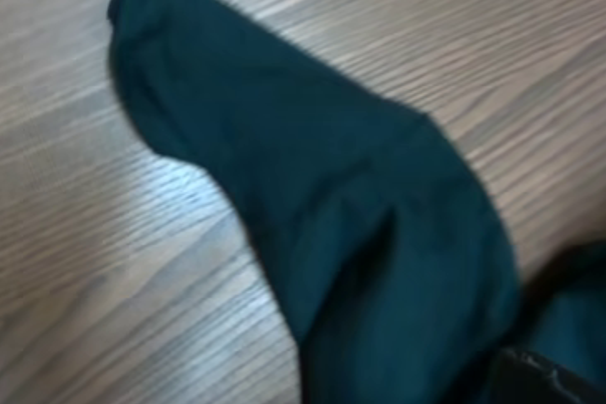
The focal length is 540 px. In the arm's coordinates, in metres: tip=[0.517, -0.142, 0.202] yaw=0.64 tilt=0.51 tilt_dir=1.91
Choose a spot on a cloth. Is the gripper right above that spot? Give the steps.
Cloth: pixel (355, 191)
Spot straight below the gripper: (171, 244)
Offset right in the image ≈ 0.100 m
Offset up in the image ≈ 0.031 m
Image right, in the arm's axes = (cos(yaw), sin(yaw)) = (cos(0.64), sin(0.64)) = (0.802, 0.597)
Image up, in the arm's axes = (-sin(yaw), cos(yaw)) = (-0.597, 0.802)
Move = offset right × image right + offset up × image up = 0.100 × (0.802, 0.597) + 0.031 × (-0.597, 0.802) = (0.062, 0.085) m
New position = tip + move = (0.517, -0.142) + (0.062, 0.085) = (0.579, -0.057) m
Distance to move = √(0.062² + 0.085²) = 0.105 m
Lined up (within 0.02 m)? 0.105 ≥ 0.02, so no
